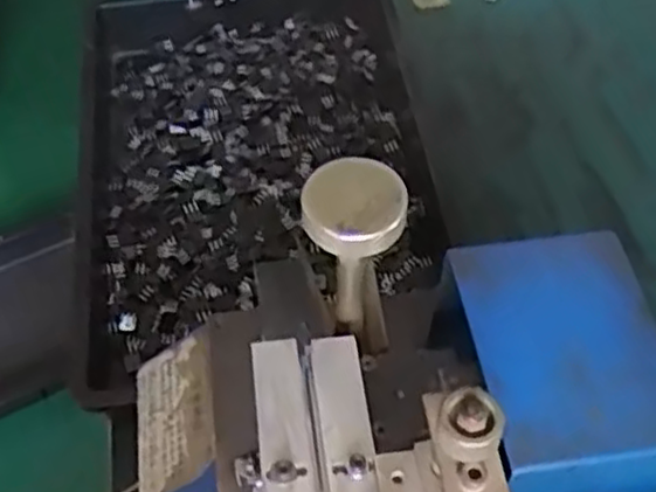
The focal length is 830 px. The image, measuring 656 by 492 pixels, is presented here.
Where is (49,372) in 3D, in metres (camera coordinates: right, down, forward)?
(-0.506, 0.230, 1.482)

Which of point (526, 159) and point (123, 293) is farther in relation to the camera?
point (526, 159)

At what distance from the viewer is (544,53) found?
44.94 inches

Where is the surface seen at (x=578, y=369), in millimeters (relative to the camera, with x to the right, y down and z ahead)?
(125, 63, 420)

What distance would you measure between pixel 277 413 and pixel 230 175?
0.526 meters

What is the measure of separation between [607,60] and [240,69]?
0.496m

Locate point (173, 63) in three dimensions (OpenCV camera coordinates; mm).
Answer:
(-197, -231, 1065)

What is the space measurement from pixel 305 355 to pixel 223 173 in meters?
0.509

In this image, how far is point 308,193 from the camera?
1.287 feet

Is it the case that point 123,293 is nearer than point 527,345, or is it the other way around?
point 527,345

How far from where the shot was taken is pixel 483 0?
47.02 inches

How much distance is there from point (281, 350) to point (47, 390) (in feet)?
3.798

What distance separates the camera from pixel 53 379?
1.471m

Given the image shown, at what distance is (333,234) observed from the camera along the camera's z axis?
14.84 inches

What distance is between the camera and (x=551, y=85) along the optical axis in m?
1.103

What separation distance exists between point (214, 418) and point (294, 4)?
689mm

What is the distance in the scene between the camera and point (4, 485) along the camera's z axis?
1.443 meters

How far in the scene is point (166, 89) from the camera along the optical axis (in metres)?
1.030

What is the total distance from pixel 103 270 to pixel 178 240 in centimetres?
8.3

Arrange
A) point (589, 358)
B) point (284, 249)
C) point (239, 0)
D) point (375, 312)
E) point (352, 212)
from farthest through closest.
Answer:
point (239, 0) > point (284, 249) > point (375, 312) > point (589, 358) > point (352, 212)

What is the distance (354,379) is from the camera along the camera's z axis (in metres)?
0.427

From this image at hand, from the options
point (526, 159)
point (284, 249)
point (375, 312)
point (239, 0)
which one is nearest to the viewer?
point (375, 312)

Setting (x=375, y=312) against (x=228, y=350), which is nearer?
(x=375, y=312)
